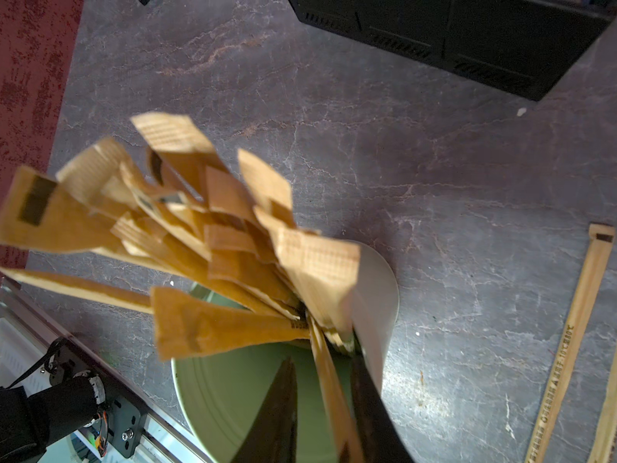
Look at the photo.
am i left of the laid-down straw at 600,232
yes
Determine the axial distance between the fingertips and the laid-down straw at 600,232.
about 114mm
